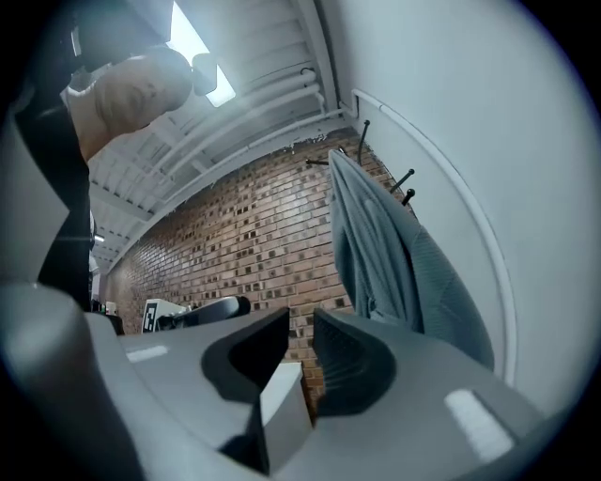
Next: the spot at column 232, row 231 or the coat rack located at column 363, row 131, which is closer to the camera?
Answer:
The coat rack located at column 363, row 131.
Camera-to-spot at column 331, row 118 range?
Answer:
1212 mm.
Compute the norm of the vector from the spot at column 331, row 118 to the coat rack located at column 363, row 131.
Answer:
1174 mm.
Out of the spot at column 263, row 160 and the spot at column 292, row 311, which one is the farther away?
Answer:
The spot at column 263, row 160.
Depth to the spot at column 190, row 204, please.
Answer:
1397 mm.
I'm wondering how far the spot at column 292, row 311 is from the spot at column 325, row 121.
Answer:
1710 mm.
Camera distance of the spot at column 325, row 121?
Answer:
1214 mm.
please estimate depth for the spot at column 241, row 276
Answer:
893 mm.
